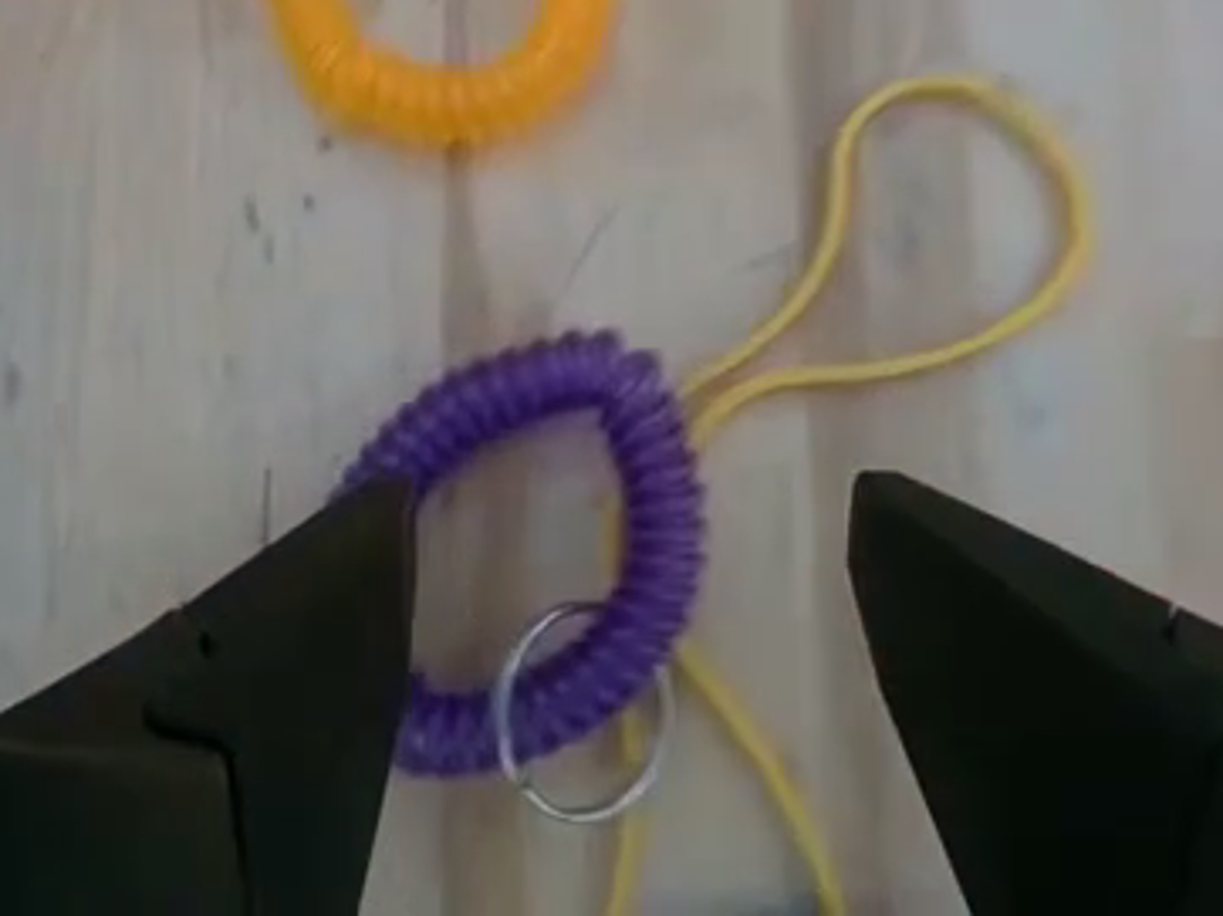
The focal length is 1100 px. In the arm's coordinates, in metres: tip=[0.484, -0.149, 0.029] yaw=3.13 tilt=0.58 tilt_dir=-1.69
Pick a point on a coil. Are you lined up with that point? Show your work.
Coil: at (555, 559)
Spot straight below the gripper: (582, 524)
Gap right in the picture ≈ -0.004 m
Gap up in the picture ≈ -0.005 m
Picture right, in the arm's axes = (cos(yaw), sin(yaw)) = (cos(3.13), sin(3.13)) = (-1.000, 0.012)
Picture up, in the arm's axes = (-sin(yaw), cos(yaw)) = (-0.012, -1.000)
Move = gap right × picture right + gap up × picture up = -0.004 × (-1.000, 0.012) + (-0.005) × (-0.012, -1.000) = (0.004, 0.005) m
New position = tip + move = (0.484, -0.149) + (0.004, 0.005) = (0.488, -0.144) m
Length of the move = √(0.004² + 0.005²) = 0.006 m
Lined up (within 0.02 m)? 0.006 < 0.02, so yes
